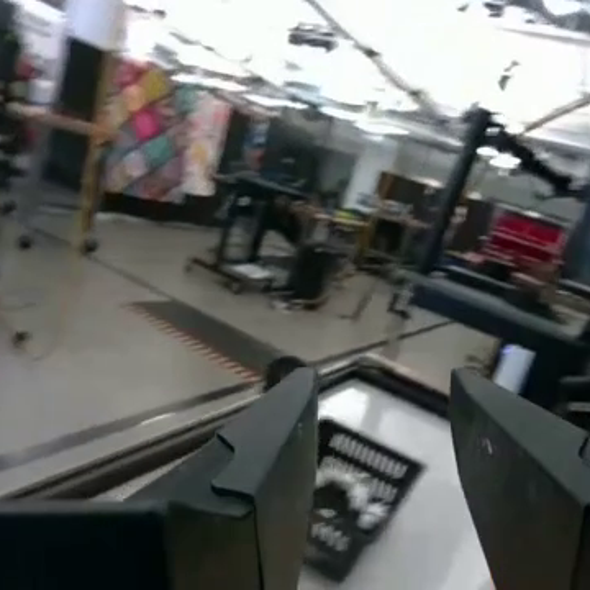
The up/down move of the end effector in its own frame that lines it up with the black basket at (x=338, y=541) is 24.3 centimeters down.
The estimated depth of the black basket from the camera is 38.9 centimeters.
The left-right offset of the black basket with respect to the end effector is 1.0 centimeters left.
